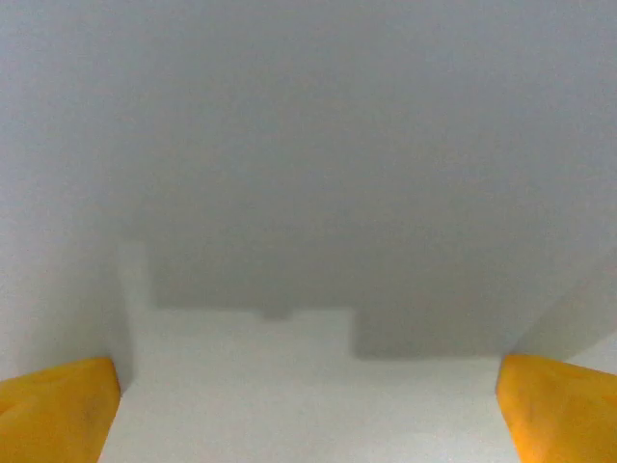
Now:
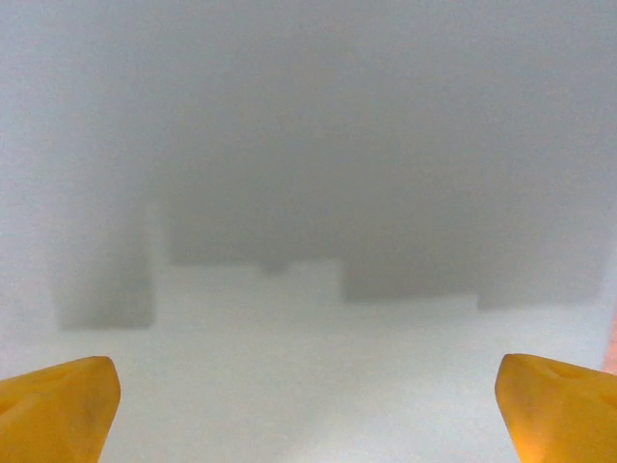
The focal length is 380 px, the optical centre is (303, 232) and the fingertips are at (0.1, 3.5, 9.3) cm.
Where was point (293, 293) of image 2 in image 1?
[296, 344]
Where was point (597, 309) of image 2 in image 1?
out of view
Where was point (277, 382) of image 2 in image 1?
[274, 434]
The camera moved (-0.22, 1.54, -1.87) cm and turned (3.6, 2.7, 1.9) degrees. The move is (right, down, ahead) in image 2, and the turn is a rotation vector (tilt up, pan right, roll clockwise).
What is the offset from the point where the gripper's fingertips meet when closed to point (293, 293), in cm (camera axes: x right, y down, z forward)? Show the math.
In image 1: (296, 344)
Lens distortion: small
With the camera's turn undone = (296, 344) rotated by (-3.6, -2.7, -1.9) degrees = (282, 371)
Parallax in y = 371 − 293 = 78 px
Pixels from centre = 371 − 232 = 139 px
Depth = (focal length × move down − pixels from centre × move ahead) / parallax = (380 × 1.54 − 139 × (-1.87)) / 78 = (585.2 − (-259.93)) / 78 = 845.13 / 78 = 10.8 cm
Right of the camera = (x − centre x) × depth / focal length = (293 − 303) × 10.8 / 380 = -0.3 cm
Down from the camera = (y − centre y) × depth / focal length = (293 − 232) × 10.8 / 380 = 1.7 cm
Offset = (right, down, depth) − fingertips = (-0.3, 1.7, 10.8) − (0.1, 3.5, 9.3) = (-0.4, -1.8, 1.5) cm
Between the fingers? no
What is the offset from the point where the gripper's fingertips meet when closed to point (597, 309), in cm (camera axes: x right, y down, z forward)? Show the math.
In image 1: out of view, so can't triangulate
Depth by eye ≈ 11.4 cm
Right of the camera ≈ 9.0 cm
Down from the camera ≈ 2.3 cm
Offset = (right, down, depth) − fingertips = (9.0, 2.3, 11.4) − (0.1, 3.5, 9.3) = (8.9, -1.2, 2.1) cm
Between the fingers? no
